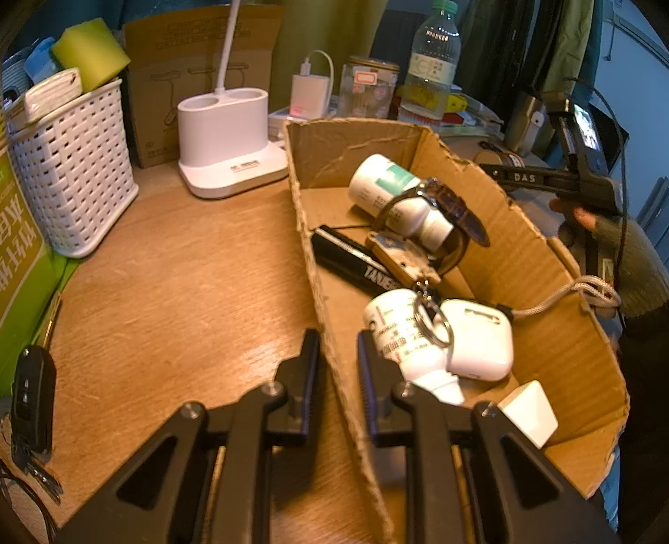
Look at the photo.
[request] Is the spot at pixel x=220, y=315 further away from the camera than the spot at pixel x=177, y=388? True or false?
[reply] true
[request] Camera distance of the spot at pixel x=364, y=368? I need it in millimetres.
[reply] 97 mm
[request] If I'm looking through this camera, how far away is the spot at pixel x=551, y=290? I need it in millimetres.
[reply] 112 mm
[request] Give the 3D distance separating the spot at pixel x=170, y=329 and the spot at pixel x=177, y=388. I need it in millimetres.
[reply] 35 mm
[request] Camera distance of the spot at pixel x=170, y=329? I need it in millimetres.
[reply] 127 mm
